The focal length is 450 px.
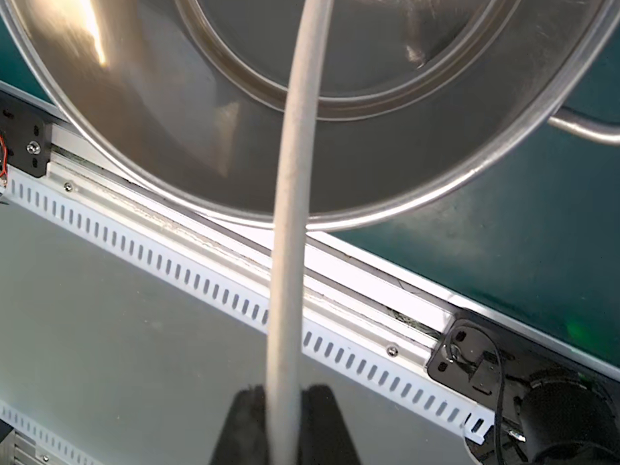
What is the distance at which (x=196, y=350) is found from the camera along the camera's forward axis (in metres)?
0.50

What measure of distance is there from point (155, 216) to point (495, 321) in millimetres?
314

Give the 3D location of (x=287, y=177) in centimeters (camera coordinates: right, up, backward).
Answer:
(-0.5, 1.2, -9.9)

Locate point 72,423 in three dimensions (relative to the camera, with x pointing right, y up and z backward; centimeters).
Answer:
(-32.8, -24.0, -62.9)

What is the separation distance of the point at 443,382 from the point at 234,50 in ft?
1.03

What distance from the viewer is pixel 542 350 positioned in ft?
1.28

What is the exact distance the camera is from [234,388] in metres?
0.51

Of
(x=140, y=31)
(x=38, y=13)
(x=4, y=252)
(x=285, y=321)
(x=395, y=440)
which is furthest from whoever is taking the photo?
(x=4, y=252)

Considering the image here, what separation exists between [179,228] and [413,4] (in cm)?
27.8

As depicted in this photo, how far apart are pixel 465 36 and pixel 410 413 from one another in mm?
323

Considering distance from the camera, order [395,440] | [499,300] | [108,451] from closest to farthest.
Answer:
[499,300], [395,440], [108,451]

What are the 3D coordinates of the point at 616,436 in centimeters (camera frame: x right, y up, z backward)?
(22.5, -13.7, -38.1)

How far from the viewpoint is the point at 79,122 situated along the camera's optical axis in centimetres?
21.1

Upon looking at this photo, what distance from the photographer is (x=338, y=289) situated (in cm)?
41.9

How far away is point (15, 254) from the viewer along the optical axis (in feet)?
1.68

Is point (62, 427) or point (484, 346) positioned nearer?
point (484, 346)

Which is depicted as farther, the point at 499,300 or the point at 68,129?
the point at 68,129

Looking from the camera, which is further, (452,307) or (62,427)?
(62,427)

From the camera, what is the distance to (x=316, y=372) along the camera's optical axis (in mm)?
469

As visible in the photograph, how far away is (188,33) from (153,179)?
154 millimetres

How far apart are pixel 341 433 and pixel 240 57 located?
0.31m

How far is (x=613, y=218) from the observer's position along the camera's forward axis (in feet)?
1.10

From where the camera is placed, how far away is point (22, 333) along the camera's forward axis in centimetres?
57.5
